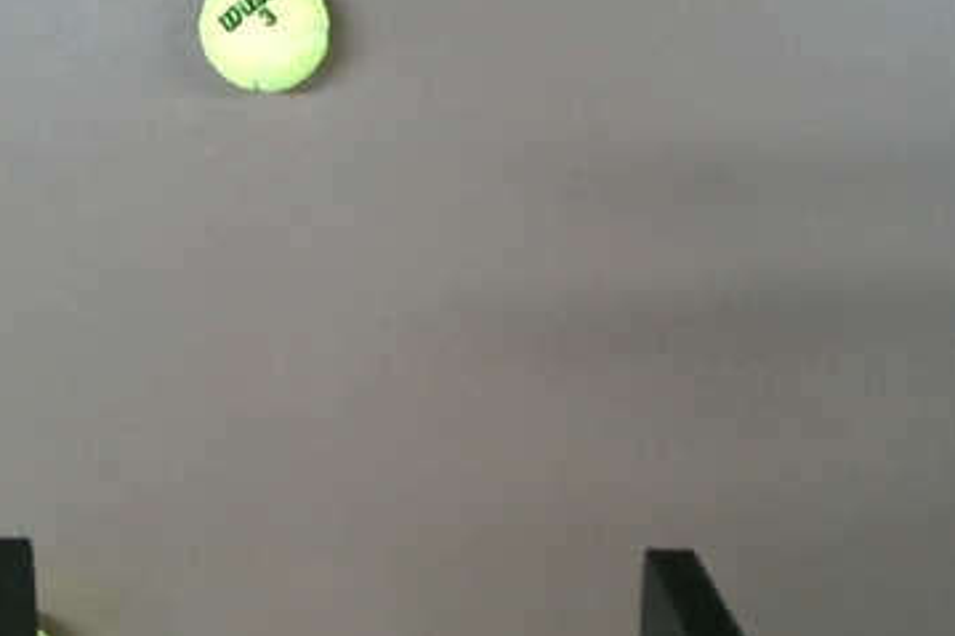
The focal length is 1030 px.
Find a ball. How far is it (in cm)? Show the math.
Pixel: (264, 11)
Edge pixels: (200, 27), (328, 27)
Size in the image = 328 - 200 = 128 px
True size ≈ 6.6 cm
Distance = focal length × true size / size in the image = 1030 × 6.6 / 128 = 53.1 cm
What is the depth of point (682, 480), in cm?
62.9
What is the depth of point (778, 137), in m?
0.60
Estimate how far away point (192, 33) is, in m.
0.59
